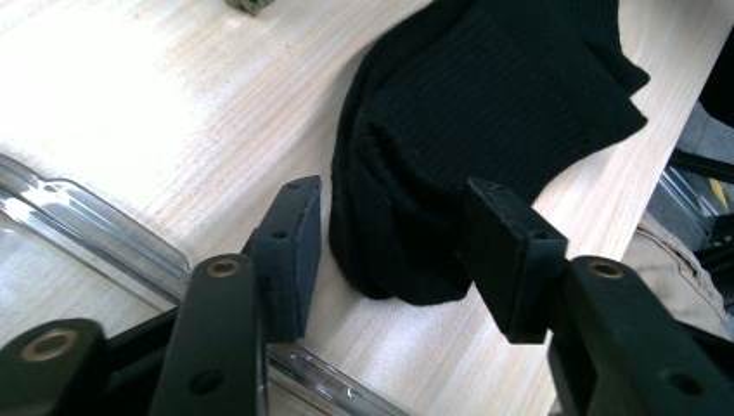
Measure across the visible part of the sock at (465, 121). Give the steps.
Actual size ≈ 7.9 cm
Endpoints: (385, 36), (536, 196)
Size in the image = √((536 - 385)² + (196 - 36)²) = 220 px
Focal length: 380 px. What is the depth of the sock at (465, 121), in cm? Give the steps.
Depth = focal length × actual size / size in the image = 380 × 7.9 / 220 = 13.6 cm
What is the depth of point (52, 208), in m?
0.10
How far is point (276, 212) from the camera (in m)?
0.09
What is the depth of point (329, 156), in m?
0.13
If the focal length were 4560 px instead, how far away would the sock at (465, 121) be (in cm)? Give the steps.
Depth = focal length × actual size / size in the image = 4560 × 7.9 / 220 = 163.7 cm
